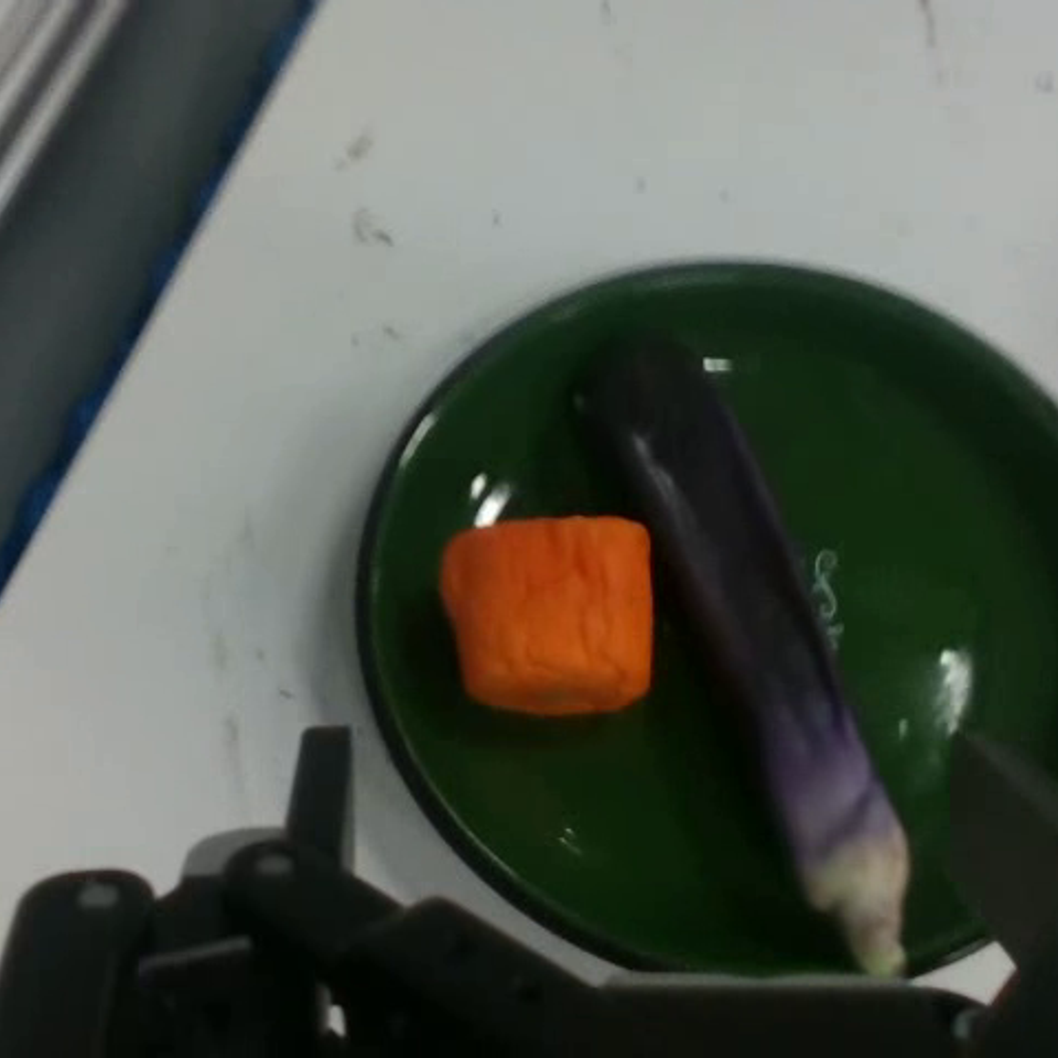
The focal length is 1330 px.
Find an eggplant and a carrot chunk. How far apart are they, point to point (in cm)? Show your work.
Eggplant: pixel (743, 618), depth: about 37.7 cm
Carrot chunk: pixel (549, 613), depth: about 37.4 cm
Difference in the image plane: about 5.5 cm
Depth difference = 37.7 - 37.4 = 0.3 cm
Distance = sqrt(difference in the image plane^2 + depth difference^2) = sqrt(5.5^2 + 0.3^2) = 5.5 cm
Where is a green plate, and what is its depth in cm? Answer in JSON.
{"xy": [964, 444], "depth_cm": 41.6}
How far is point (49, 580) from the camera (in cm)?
43.0
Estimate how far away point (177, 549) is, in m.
0.43
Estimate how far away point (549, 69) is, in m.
0.50
